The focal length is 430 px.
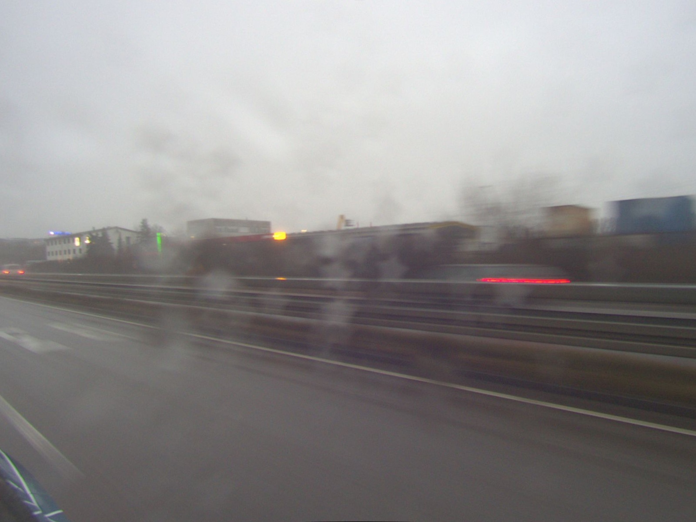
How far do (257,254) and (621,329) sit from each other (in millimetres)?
32493

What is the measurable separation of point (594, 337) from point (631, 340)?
1.21ft

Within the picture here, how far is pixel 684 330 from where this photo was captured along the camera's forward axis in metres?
4.36

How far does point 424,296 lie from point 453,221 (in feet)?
57.3

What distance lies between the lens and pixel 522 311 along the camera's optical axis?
6.25 m

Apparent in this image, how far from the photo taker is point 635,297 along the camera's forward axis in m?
4.80

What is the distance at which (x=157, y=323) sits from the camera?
11528mm

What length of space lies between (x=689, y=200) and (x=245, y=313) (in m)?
32.9

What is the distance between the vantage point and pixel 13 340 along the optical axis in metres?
9.14

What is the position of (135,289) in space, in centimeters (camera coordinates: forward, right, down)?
(1569, -752, 97)

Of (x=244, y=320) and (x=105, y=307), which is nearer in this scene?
(x=244, y=320)

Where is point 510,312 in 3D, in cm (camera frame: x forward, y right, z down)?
(636, 242, 75)

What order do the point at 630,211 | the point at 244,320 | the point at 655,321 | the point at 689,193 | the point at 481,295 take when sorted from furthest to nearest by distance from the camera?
the point at 630,211
the point at 689,193
the point at 244,320
the point at 481,295
the point at 655,321

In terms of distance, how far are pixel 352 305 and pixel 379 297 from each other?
588 millimetres

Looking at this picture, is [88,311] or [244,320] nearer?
[244,320]

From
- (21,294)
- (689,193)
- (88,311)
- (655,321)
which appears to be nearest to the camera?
(655,321)

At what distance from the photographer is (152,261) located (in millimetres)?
50993

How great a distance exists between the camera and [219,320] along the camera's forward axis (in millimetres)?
10458

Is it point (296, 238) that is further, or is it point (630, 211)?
point (296, 238)

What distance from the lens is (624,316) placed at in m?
5.33

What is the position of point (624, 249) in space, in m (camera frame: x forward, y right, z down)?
(18.11, 11.78, -0.47)

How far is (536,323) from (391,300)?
9.33 ft

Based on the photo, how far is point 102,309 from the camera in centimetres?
1496
